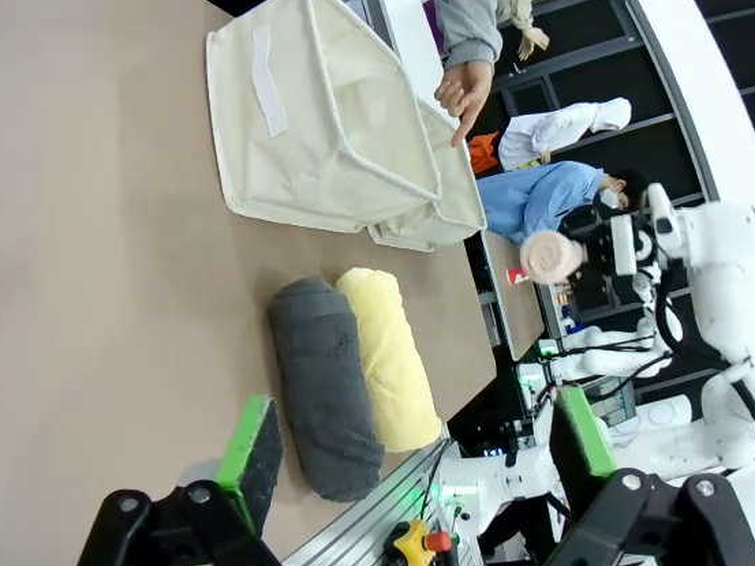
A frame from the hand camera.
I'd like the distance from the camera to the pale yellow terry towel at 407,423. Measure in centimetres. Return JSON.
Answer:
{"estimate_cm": 54.8}
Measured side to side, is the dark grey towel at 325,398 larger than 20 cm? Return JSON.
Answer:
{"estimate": false}
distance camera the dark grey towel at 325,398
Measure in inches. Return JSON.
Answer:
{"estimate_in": 16.7}
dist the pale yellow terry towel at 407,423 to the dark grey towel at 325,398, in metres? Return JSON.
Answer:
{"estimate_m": 0.155}
